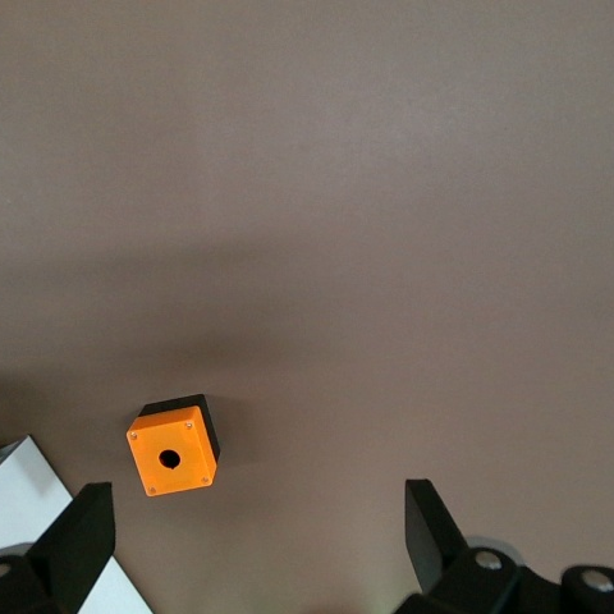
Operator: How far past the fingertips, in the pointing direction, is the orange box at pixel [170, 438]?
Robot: 33.1 cm
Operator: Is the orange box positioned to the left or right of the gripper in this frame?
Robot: Left
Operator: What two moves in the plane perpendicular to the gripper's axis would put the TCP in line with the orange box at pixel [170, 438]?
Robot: 11.0 cm to the left, 11.1 cm down
